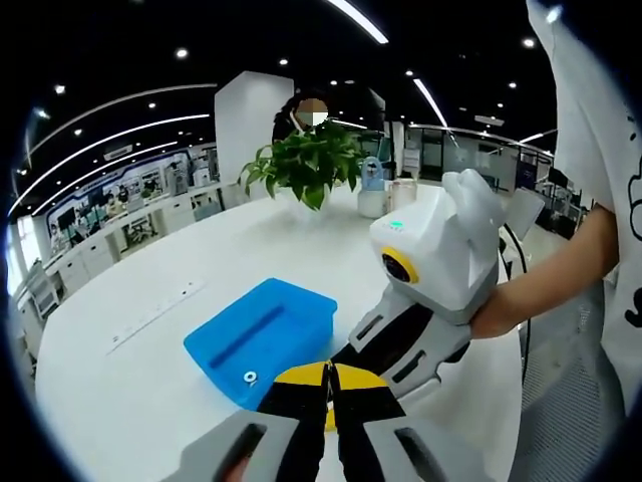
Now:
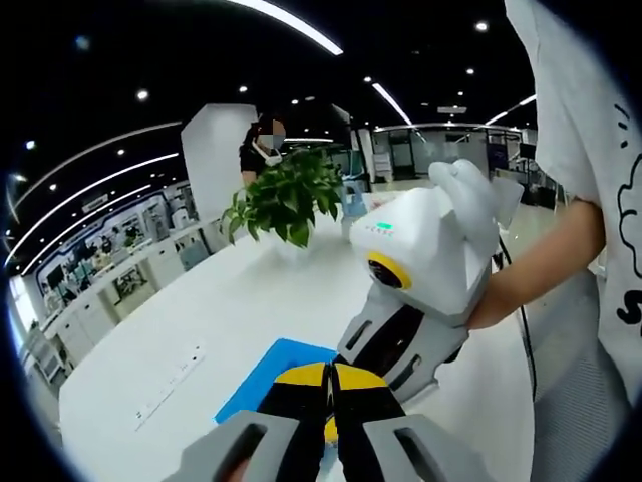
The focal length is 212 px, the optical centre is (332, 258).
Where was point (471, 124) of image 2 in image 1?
[506, 138]
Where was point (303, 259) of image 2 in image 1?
[315, 223]
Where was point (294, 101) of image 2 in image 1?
[333, 82]
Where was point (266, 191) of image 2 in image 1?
[289, 150]
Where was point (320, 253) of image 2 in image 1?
[333, 220]
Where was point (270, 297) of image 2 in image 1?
[274, 250]
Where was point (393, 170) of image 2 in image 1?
[421, 168]
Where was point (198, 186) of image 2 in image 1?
[223, 149]
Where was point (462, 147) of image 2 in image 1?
[493, 159]
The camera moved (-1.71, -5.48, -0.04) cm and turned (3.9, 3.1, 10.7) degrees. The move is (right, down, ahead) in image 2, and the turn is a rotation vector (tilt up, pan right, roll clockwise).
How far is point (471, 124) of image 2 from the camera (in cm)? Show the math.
Match in image 1: (506, 138)
Lens distortion: too large to triangulate
Depth by eye ≈ 385.2 cm
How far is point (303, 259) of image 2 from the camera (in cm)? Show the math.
Match in image 1: (315, 223)
Lens distortion: small
Corrected for the turn = (315, 223) rotated by (-3.9, -3.1, -10.7) degrees = (299, 242)
Shift in y = 242 − 259 = -17 px
Pixels from centre = 242 − 258 = -16 px
Depth = (focal length × move down − pixels from centre × move ahead) ÷ shift = (212 × (-5.48) − (-16) × (-0.04)) ÷ (-17) = (-1161.76 − 0.64) ÷ (-17) = -1162.4 ÷ (-17) = 68.4 cm
